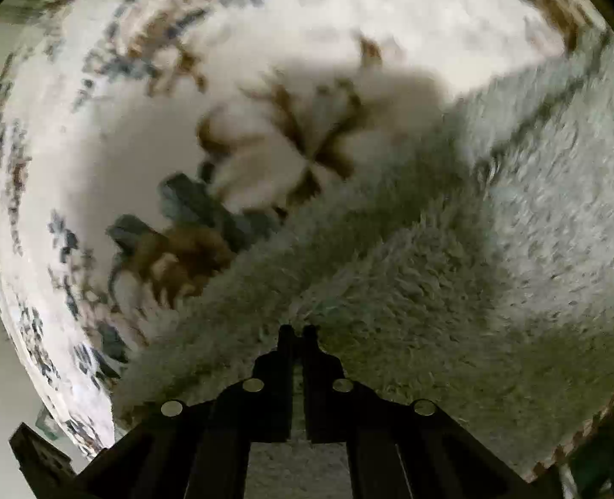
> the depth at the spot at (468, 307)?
90 mm
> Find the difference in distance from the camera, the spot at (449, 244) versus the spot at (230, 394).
25 mm
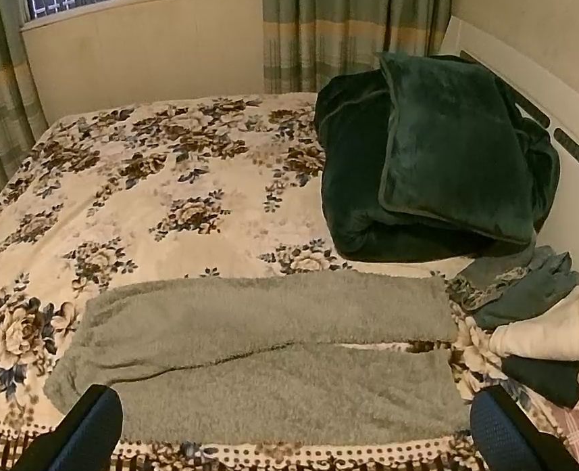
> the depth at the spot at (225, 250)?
1109 mm
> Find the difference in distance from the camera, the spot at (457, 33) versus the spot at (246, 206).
427 mm
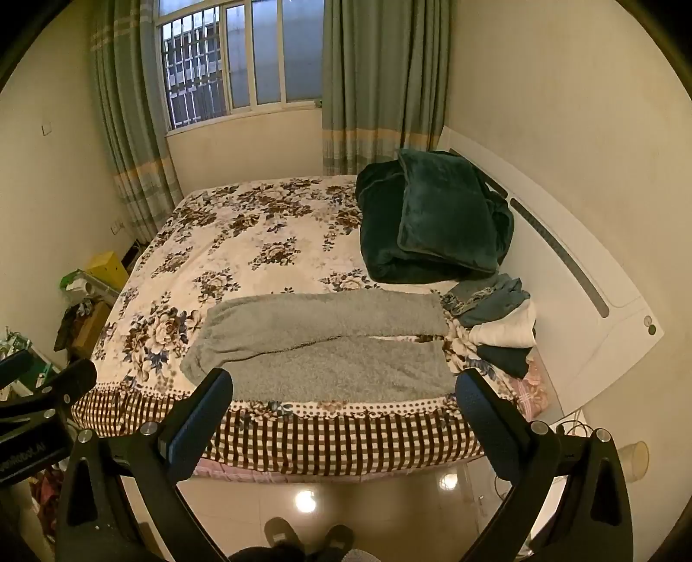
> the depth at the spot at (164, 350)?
800 mm
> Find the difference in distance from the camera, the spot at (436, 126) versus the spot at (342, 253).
436 mm
